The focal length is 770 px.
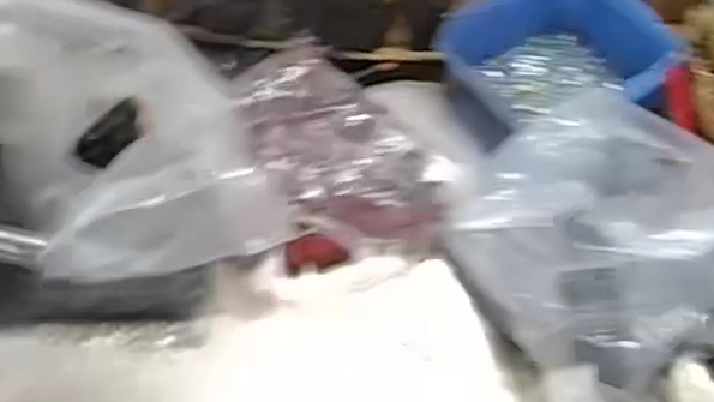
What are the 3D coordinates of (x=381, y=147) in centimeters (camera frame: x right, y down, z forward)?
(1.7, -3.6, 50.5)

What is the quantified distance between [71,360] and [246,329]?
0.090 meters

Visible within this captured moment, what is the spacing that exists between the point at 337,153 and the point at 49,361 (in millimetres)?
192

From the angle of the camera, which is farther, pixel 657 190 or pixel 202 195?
pixel 202 195

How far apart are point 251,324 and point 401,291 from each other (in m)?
0.089

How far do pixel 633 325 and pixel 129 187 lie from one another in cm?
27.3

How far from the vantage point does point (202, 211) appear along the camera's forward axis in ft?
1.422

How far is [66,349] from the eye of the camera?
43.5 centimetres

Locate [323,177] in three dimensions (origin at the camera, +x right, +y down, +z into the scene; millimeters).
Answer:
(-19, -16, 491)

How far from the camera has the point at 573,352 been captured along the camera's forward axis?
1.349 feet

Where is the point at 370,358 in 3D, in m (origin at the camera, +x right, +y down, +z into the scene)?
(0.010, 0.090, 0.459)

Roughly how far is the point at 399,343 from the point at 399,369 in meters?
0.015

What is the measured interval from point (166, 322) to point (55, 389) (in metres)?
0.063

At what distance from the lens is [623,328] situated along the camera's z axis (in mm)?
404

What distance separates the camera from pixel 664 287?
1.272 feet

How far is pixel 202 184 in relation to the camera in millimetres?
428

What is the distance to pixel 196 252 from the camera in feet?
1.453

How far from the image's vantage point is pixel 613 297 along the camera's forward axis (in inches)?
15.78

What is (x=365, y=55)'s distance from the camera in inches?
22.07
